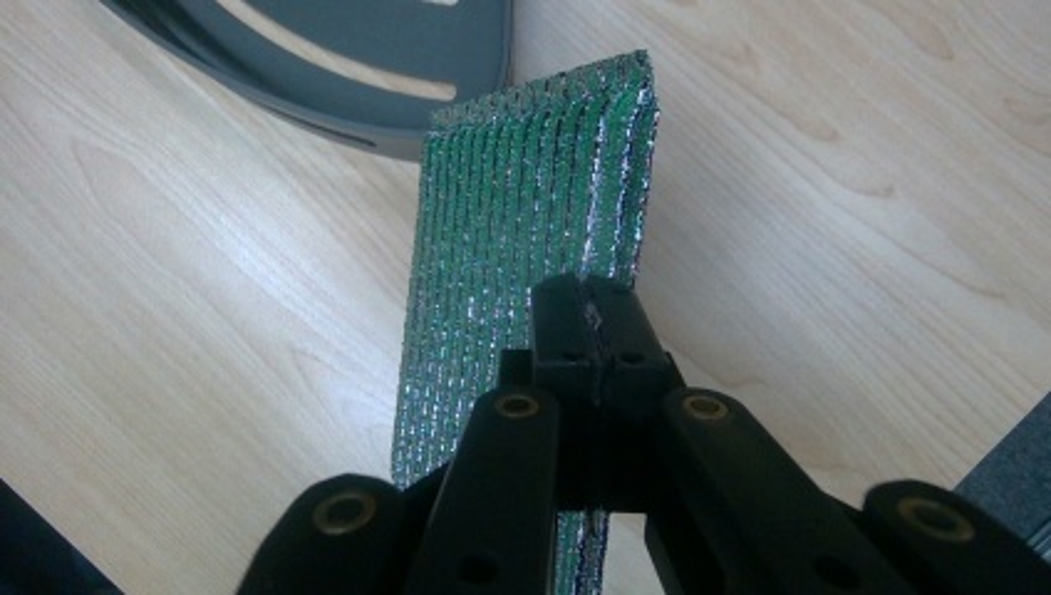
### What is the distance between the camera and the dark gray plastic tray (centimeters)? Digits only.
22.4

